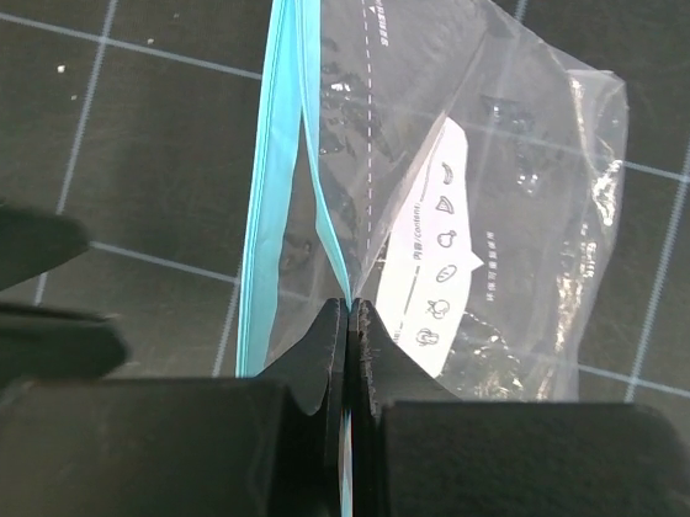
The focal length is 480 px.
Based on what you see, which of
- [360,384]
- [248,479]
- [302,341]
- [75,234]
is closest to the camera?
[248,479]

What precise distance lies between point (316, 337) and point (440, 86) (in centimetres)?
18.7

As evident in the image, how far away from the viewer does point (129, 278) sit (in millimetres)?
260

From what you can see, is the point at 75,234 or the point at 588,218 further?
the point at 588,218

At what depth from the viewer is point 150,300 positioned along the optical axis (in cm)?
25.9

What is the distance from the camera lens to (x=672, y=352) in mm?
243

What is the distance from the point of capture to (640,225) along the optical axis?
0.801 ft

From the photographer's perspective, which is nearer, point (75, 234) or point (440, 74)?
point (75, 234)

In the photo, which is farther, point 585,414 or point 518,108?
point 518,108

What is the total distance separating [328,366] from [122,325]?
0.205 meters

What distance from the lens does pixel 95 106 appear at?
0.262 meters

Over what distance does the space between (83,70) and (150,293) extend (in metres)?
0.126

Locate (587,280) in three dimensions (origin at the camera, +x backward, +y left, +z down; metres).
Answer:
(-0.246, -0.125, 0.011)

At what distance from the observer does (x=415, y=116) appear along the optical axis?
25.0 centimetres

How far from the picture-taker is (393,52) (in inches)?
9.88

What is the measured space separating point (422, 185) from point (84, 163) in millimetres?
181

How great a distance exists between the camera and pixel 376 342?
0.106 meters

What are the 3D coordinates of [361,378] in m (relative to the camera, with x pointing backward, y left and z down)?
(-0.088, -0.003, 0.022)

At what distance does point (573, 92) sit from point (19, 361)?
0.260m

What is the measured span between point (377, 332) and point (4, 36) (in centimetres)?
28.2

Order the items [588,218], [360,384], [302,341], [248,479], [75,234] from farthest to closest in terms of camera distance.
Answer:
[588,218]
[75,234]
[302,341]
[360,384]
[248,479]

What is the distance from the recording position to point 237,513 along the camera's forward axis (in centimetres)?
3.0

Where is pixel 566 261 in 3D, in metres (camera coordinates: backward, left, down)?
(-0.246, -0.115, 0.002)
